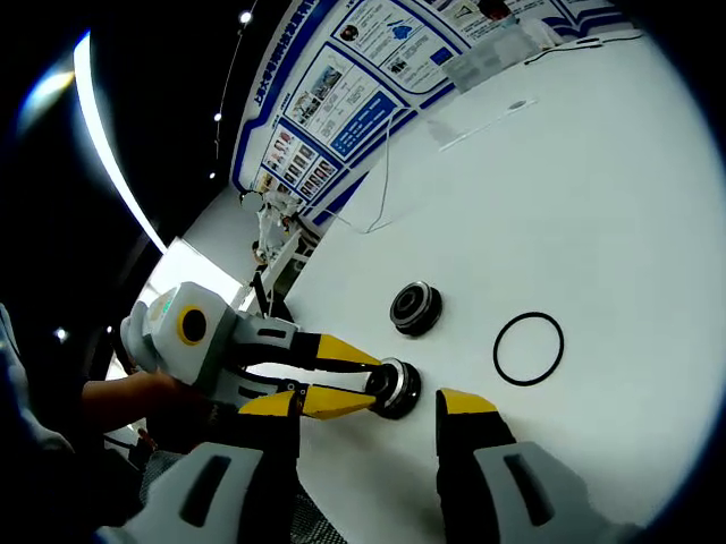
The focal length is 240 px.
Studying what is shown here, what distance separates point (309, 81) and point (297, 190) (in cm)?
185.2

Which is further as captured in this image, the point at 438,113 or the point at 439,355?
the point at 438,113

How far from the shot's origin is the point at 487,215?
205 mm

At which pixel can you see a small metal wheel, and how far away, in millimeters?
(396, 384), 146 millimeters

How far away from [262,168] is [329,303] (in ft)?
12.198

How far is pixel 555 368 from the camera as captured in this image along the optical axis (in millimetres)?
87

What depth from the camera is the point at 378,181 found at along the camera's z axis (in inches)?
27.03

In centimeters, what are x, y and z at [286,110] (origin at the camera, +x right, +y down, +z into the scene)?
(-95.9, -200.7, 219.1)

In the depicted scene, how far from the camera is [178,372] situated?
11.9 cm

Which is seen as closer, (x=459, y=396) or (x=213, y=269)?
(x=459, y=396)

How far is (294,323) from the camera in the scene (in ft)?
1.538

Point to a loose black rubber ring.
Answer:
(496, 350)

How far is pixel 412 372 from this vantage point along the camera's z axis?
0.153 m

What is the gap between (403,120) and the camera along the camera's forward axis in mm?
1949

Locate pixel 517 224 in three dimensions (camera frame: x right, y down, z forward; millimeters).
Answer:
(123, -46, 166)

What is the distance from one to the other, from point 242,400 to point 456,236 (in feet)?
0.784

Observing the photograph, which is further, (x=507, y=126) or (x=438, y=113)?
(x=438, y=113)

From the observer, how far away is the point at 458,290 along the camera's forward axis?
7.15 inches

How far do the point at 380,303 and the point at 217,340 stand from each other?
17.1cm
